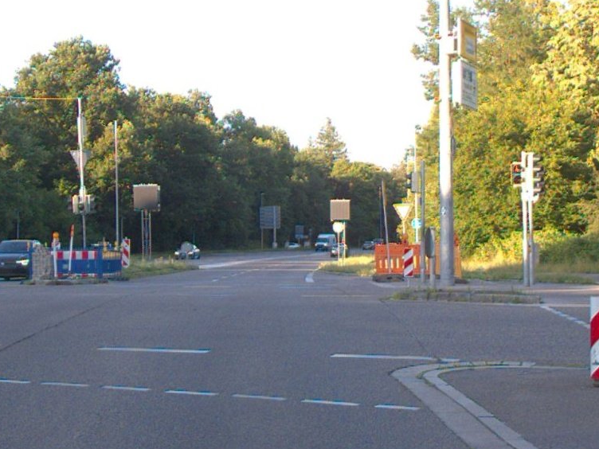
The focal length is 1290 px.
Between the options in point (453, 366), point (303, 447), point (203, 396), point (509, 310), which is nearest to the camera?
point (303, 447)

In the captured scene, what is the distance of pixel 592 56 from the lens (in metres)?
67.7

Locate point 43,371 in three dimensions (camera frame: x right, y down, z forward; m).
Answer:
(-2.74, 1.49, 13.66)

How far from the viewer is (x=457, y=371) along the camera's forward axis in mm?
13726

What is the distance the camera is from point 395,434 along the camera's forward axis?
9585 millimetres

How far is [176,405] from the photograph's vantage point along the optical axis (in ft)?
35.9

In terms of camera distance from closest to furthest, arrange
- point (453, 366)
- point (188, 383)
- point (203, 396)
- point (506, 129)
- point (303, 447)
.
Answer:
point (303, 447)
point (203, 396)
point (188, 383)
point (453, 366)
point (506, 129)

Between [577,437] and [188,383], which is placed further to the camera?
[188,383]

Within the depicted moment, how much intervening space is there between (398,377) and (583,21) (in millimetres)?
57873

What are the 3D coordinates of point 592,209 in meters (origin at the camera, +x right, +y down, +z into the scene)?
(13.24, -0.62, 58.73)

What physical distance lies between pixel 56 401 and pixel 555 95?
56.3 meters

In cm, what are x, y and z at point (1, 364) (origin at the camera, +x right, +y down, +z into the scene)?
(-336, 150, 1441)

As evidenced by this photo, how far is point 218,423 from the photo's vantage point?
10002mm

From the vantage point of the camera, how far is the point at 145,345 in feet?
54.0

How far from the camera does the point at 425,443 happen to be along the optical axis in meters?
9.20

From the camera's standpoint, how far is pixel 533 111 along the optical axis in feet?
211

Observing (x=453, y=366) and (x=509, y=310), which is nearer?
(x=453, y=366)

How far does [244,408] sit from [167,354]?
4.71 m

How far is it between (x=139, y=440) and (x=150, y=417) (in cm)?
113

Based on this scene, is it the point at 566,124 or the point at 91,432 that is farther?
the point at 566,124

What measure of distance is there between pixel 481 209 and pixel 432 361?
48.5 m

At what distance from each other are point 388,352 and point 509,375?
229cm

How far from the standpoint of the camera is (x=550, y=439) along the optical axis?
943cm
